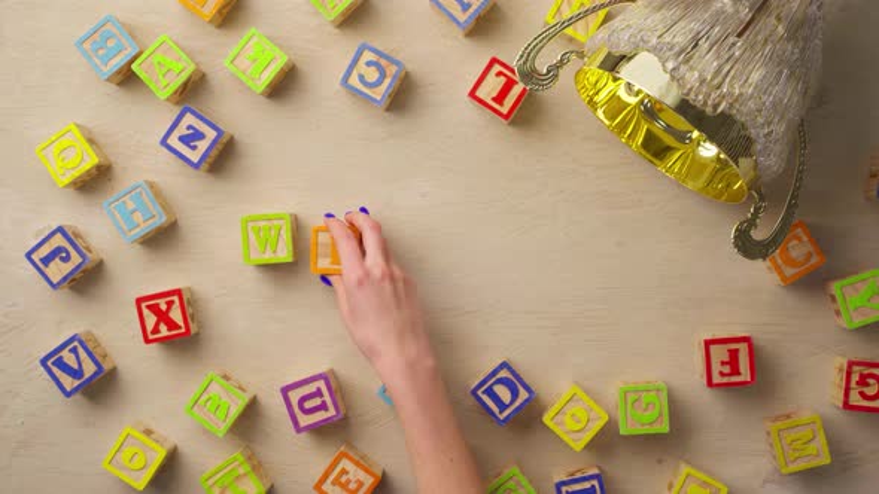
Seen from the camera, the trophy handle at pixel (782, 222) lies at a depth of 0.642 m.
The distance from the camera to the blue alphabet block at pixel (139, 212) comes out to 0.781 m.
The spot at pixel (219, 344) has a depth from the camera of 0.797 m.
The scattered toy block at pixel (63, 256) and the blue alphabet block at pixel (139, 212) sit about 0.077 m from each other.
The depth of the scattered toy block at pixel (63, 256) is 0.786 m.
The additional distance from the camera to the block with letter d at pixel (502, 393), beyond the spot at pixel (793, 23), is 0.171 m.
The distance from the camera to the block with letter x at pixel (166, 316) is 0.781 m.
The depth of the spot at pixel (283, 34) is 0.783 m.
